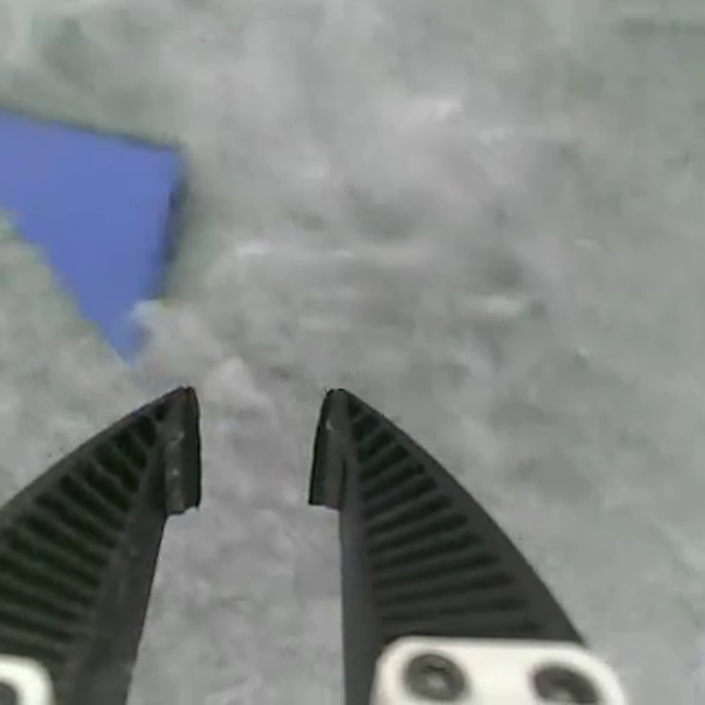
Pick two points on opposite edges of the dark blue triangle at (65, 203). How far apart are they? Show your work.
Real span ≈ 3.2 cm
Endpoints: (24, 237), (143, 141)
Span in the image = √((143 - 24)² + (237 - 141)²) = 153 px
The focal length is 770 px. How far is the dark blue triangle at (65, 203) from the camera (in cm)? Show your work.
Distance from the camera = focal length × real span / span in the image = 770 × 3.2 / 153 = 16.1 cm
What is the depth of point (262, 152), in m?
0.165
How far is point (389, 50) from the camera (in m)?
0.162
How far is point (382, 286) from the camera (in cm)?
17.9
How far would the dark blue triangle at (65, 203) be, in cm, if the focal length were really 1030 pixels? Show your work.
Distance from the camera = focal length × real span / span in the image = 1030 × 3.2 / 153 = 21.5 cm
